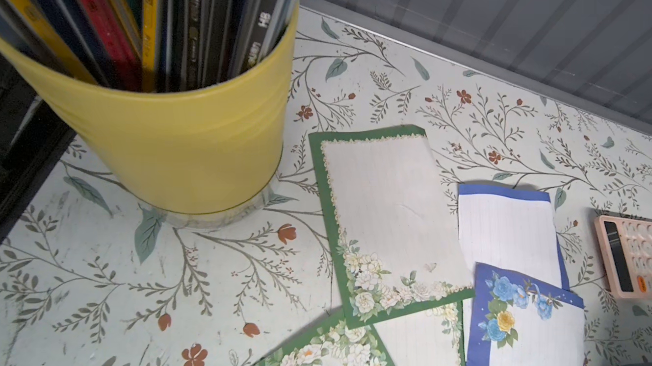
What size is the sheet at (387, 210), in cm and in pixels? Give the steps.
True size ≈ 16.6 cm
Opposite edges: (369, 131), (412, 312)
Size in the image = √((412 − 369)² + (312 − 131)²) = 186 px
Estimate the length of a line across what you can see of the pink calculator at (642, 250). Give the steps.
True size ≈ 8.5 cm
Opposite edges: (636, 219), (651, 298)
Size in the image = √((651 − 636)² + (298 − 219)²) = 80 px
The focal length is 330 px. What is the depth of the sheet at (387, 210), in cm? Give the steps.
Depth = focal length × true size ÷ size in the image = 330 × 16.6 ÷ 186 = 29.5 cm
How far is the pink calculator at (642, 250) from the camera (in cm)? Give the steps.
Depth = focal length × true size ÷ size in the image = 330 × 8.5 ÷ 80 = 35.1 cm
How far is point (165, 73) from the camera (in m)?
0.16
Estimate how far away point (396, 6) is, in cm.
38.6
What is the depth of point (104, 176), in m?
0.24
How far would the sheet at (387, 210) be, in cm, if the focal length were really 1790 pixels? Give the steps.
Depth = focal length × true size ÷ size in the image = 1790 × 16.6 ÷ 186 = 159.8 cm
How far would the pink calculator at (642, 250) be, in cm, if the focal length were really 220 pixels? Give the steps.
Depth = focal length × true size ÷ size in the image = 220 × 8.5 ÷ 80 = 23.4 cm
